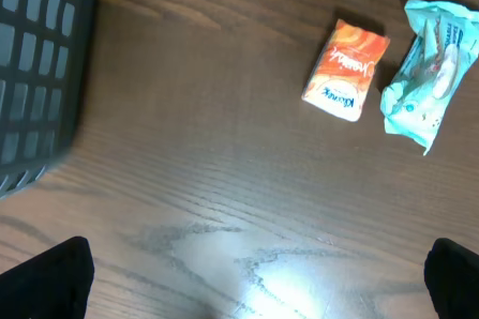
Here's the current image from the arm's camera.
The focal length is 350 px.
> I need the image direction: is the orange packet located at 337,89 up or down from the teal wrapper packet located at 453,28 in this shot?
down
> If the orange packet located at 337,89 moves right, does it get farther from the gripper? Write 1 for yes and 0 for no.
1
> left or right: which way does the teal wrapper packet located at 453,28 go to reach the orange packet located at 337,89?
left
